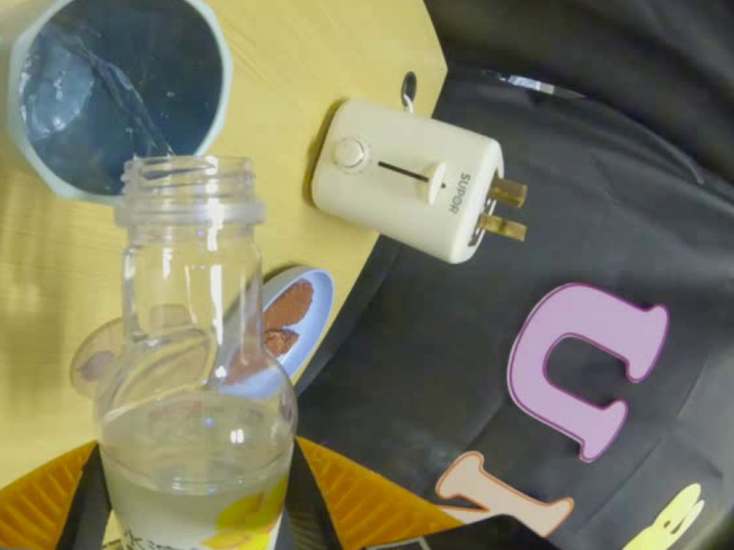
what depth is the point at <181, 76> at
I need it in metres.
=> 0.142 m
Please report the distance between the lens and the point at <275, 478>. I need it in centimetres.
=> 11.0 cm
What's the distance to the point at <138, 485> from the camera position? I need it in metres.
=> 0.091 m
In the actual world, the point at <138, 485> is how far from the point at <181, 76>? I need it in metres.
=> 0.167 m
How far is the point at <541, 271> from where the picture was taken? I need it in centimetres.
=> 82.5 cm
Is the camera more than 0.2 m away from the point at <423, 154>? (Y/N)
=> Y
